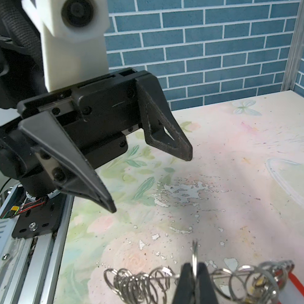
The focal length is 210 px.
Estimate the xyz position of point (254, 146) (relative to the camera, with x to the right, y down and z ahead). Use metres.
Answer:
(0.257, -0.013, 0.476)

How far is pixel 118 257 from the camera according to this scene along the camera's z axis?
335 millimetres

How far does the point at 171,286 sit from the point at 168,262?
0.033m

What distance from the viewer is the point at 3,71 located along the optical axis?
0.804 feet

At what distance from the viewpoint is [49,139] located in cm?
15.2

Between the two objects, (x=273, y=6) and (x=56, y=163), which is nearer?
(x=56, y=163)

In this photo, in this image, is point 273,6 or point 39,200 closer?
point 39,200

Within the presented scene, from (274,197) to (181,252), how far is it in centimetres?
20.0

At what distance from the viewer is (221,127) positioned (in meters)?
0.561

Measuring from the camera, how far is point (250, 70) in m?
0.687

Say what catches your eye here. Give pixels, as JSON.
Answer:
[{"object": "red tag", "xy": [300, 303]}]

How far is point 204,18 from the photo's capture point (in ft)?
1.944

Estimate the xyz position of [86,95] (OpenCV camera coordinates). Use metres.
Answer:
(-0.048, -0.041, 0.176)

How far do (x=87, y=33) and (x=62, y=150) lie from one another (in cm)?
7.4

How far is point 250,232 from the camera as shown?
31.6cm

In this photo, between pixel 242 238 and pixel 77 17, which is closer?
pixel 77 17

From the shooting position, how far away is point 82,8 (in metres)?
0.137

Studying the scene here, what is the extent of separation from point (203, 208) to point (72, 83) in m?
0.286
